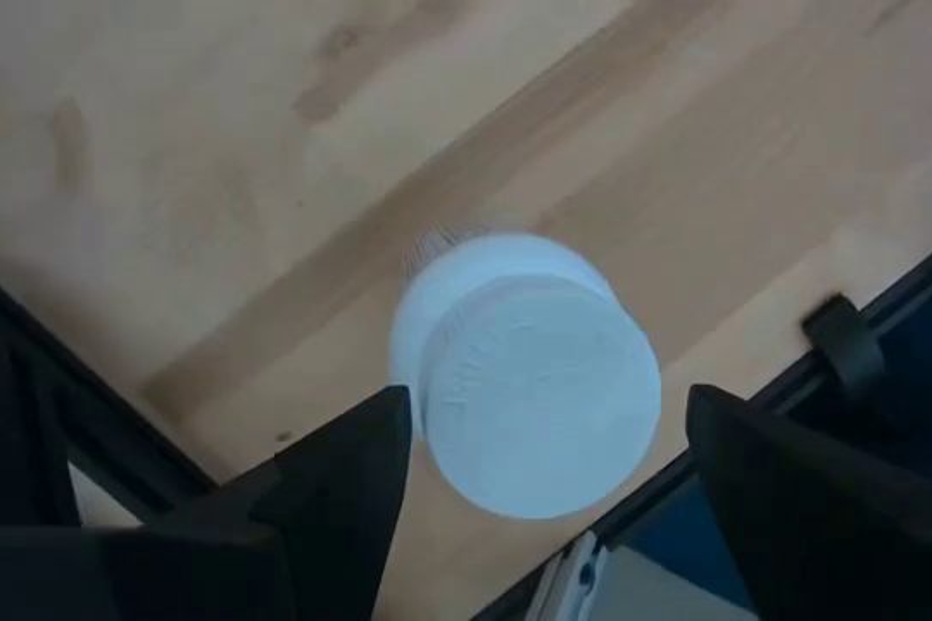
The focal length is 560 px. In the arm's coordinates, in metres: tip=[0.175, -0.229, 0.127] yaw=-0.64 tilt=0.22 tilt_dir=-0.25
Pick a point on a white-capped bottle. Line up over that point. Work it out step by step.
White-capped bottle: at (530, 397)
Going straight down, the gripper lands at: (550, 410)
Error right in the image ≈ -0.004 m
Error up in the image ≈ 0.002 m
Image right, in the arm's axes = (cos(yaw), sin(yaw)) = (cos(-0.64), sin(-0.64)) = (0.802, -0.597)
Image up, in the arm's axes = (-sin(yaw), cos(yaw)) = (0.597, 0.802)
Move = error right * image right + error up * image up = -0.004 * (0.802, -0.597) + 0.002 * (0.597, 0.802) = (-0.002, 0.004) m
Target = tip + move = (0.175, -0.229) + (-0.002, 0.004) = (0.173, -0.225) m
Length of the move = sqrt((-0.002)^2 + 0.004^2) = 0.004 m
Lined up before the move (within 0.02 m)? 0.004 < 0.02, so yes
